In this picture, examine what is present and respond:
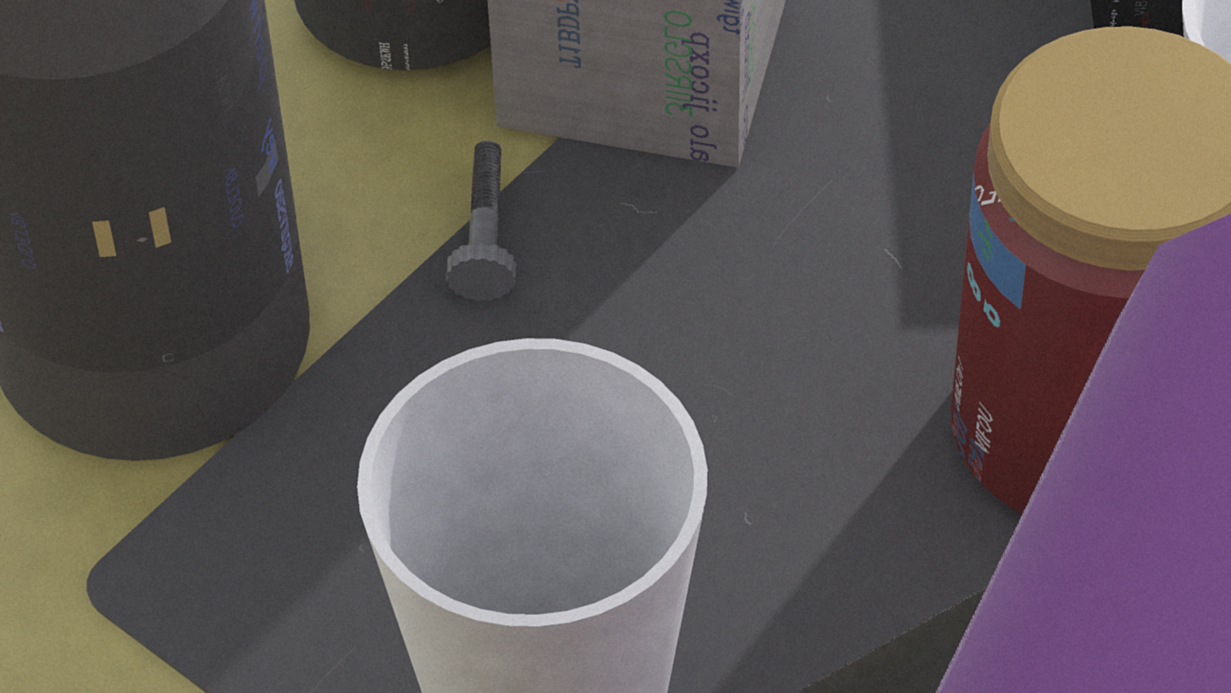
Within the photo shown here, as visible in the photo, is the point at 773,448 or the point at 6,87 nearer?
the point at 6,87

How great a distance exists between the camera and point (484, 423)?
0.849 metres

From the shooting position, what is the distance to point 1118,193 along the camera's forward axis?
837 mm

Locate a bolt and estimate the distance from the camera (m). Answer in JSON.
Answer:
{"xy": [483, 255], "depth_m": 0.966}

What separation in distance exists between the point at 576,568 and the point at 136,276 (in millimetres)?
133

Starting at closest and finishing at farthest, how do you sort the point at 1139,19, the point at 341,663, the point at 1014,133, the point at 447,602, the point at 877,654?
the point at 877,654
the point at 447,602
the point at 1014,133
the point at 341,663
the point at 1139,19

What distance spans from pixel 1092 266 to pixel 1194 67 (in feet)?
0.191

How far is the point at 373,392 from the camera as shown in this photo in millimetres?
962

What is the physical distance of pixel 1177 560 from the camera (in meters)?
0.413

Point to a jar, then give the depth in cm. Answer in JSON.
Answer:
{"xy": [1075, 228], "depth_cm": 83.4}

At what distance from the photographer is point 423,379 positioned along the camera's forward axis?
829mm

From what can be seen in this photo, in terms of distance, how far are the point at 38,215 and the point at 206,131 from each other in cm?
4.8

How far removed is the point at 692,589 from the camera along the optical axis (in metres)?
0.922

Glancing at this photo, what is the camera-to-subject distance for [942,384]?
0.960 meters

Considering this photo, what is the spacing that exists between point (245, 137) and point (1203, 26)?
10.15 inches

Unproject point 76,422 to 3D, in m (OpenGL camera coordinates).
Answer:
(-0.143, -0.020, -0.940)

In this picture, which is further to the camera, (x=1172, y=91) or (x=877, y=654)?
(x=1172, y=91)

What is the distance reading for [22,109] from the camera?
0.836 metres

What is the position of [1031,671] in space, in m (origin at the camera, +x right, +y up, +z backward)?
(0.048, -0.038, -0.412)
